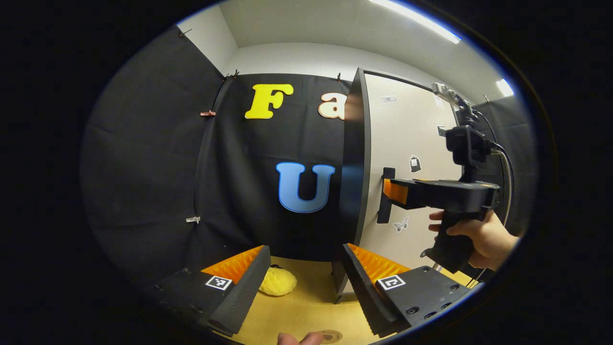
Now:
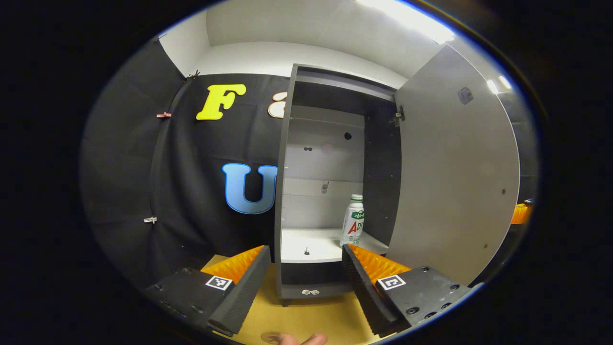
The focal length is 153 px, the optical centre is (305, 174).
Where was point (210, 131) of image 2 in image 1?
[260, 130]
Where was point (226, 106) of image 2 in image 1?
[275, 105]
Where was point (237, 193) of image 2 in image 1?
[290, 192]
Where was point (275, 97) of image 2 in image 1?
[323, 97]
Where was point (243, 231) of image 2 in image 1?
[293, 230]
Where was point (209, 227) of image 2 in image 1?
[258, 226]
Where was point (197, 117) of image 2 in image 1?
[246, 115]
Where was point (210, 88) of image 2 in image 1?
[255, 87]
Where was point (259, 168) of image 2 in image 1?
[314, 167]
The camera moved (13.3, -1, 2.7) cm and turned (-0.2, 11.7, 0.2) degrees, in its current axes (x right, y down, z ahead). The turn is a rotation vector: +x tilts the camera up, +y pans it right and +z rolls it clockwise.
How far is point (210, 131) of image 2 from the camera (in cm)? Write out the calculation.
Same point in image 1: (260, 130)
Lens distortion: too large to triangulate
Estimated depth ≈ 73.9 cm
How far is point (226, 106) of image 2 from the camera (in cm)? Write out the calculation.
Same point in image 1: (275, 105)
Lens distortion: too large to triangulate
Estimated depth ≈ 77.2 cm
